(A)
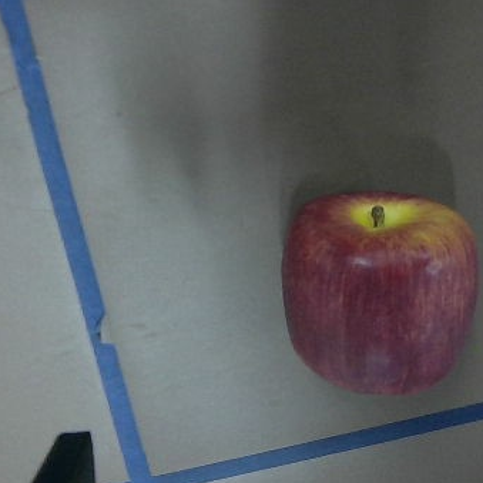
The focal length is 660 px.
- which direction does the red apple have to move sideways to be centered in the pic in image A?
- Left
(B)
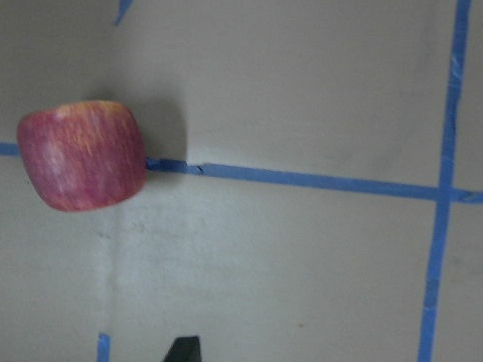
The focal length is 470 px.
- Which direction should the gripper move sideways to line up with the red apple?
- Left
